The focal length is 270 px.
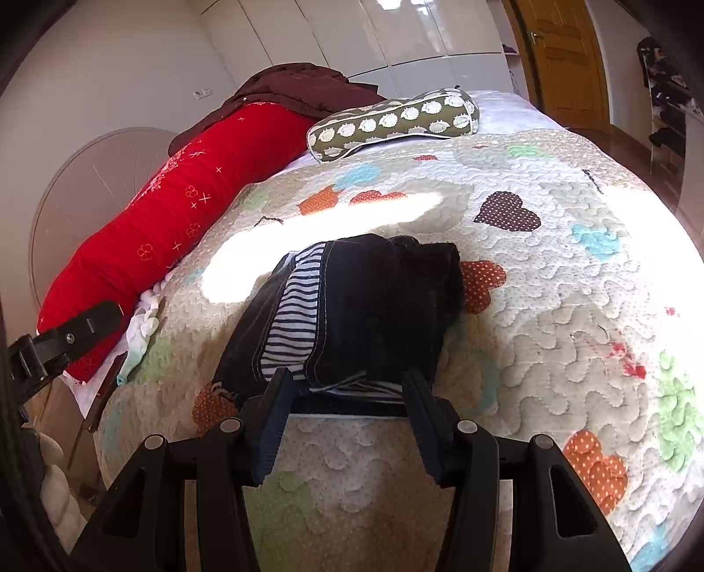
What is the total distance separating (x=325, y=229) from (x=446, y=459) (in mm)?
325

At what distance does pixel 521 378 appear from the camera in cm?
14.1

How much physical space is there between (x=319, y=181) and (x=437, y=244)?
386 millimetres

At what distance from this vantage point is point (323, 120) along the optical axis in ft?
1.841

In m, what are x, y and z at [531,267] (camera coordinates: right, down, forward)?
(0.158, -0.030, 0.190)

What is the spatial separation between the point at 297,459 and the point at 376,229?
251 millimetres

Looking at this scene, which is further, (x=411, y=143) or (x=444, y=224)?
(x=411, y=143)

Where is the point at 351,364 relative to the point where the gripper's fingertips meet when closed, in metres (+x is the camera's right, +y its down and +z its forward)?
(0.001, -0.002, 0.020)

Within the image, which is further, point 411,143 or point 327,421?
point 411,143

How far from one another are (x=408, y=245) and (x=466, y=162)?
280mm

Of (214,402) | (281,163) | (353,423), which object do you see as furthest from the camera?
(281,163)

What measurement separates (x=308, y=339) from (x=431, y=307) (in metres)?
0.080

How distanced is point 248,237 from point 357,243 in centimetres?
32.2

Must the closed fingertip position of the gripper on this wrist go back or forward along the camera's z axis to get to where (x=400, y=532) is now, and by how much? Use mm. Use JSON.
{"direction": "back", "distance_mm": 22}

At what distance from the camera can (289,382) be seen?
0.110 metres

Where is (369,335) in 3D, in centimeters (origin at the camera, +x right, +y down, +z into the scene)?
(1.3, 1.9, 15.2)

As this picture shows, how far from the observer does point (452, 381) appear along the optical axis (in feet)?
0.531

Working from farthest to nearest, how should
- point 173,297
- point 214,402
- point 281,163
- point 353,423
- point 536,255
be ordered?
point 281,163 → point 173,297 → point 214,402 → point 536,255 → point 353,423

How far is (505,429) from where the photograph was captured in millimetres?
126

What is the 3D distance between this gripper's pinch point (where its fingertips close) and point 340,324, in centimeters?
4.2

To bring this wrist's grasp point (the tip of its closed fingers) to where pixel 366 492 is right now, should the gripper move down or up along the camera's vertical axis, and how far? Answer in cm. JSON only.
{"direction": "down", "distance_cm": 7.7}

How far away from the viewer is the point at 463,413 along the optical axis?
0.476 ft

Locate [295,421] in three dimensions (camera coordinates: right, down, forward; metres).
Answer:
(-0.038, 0.087, 0.183)

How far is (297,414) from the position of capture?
184 mm

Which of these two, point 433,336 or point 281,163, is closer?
point 433,336

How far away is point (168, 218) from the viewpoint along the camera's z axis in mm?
474

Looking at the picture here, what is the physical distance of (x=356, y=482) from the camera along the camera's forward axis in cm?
13.9
